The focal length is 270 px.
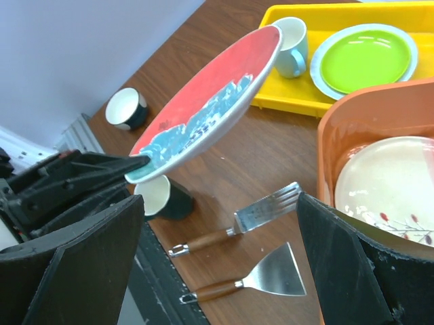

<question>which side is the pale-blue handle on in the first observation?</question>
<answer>Right.</answer>
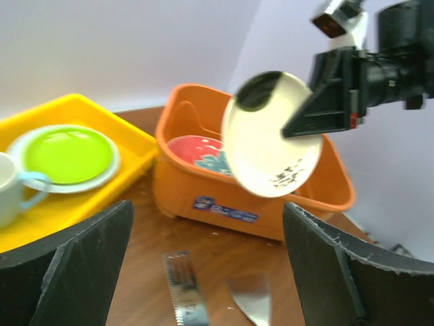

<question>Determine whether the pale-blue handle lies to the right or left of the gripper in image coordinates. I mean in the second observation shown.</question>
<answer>Left.</answer>
